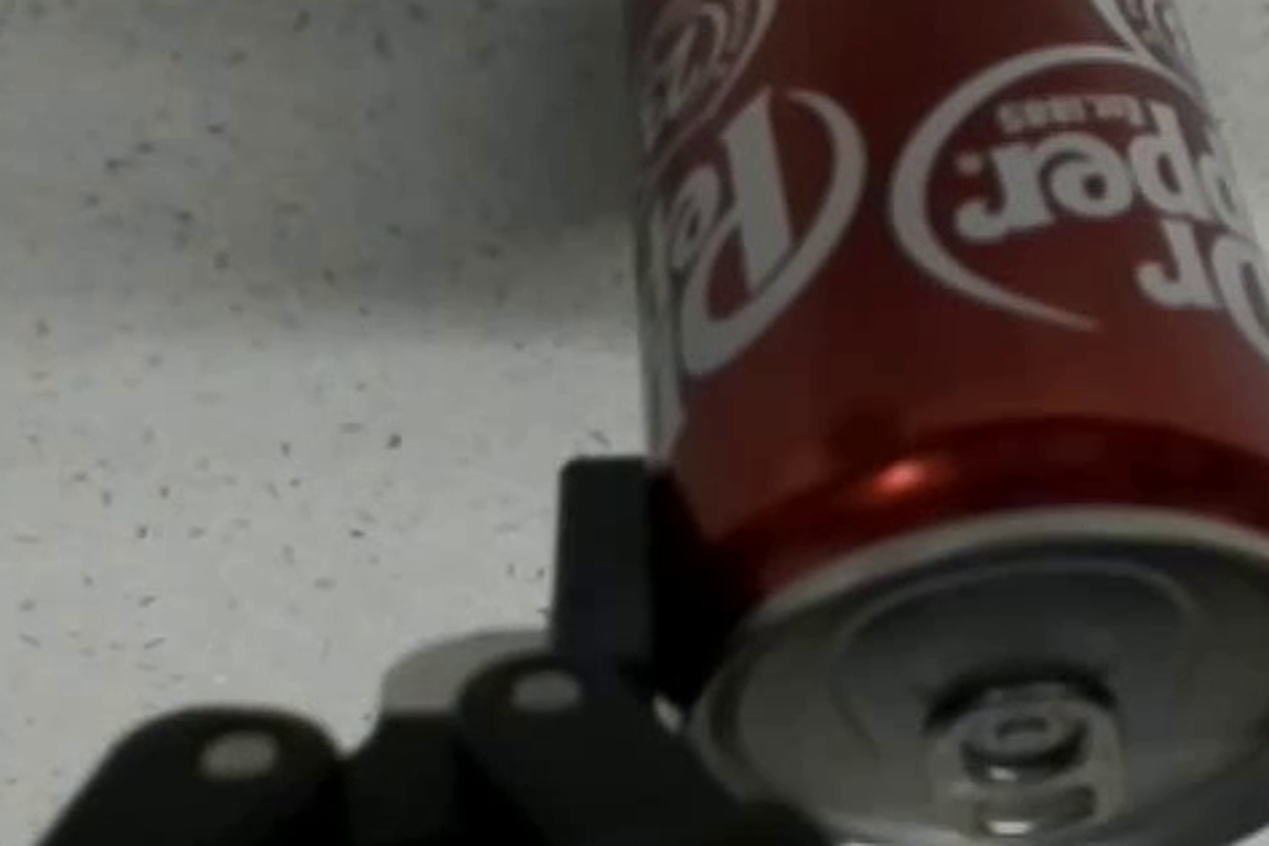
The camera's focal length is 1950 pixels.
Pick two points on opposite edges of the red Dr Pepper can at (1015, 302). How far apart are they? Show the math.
Physical size ≈ 5.2 cm
Edge pixels: (645, 367), (1262, 259)
Size in the image = sqrt((1262 - 645)^2 + (367 - 259)^2) = 626 px
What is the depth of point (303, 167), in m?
0.245
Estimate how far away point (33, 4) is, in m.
0.224
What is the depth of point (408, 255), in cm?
25.6
